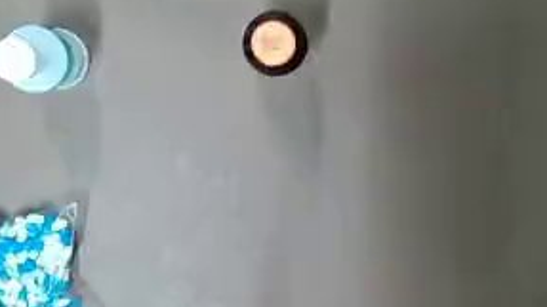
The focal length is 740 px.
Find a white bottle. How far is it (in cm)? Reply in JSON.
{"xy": [39, 60], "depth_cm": 48.6}
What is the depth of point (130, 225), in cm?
59.5
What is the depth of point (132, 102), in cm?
57.9
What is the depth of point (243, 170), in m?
0.588
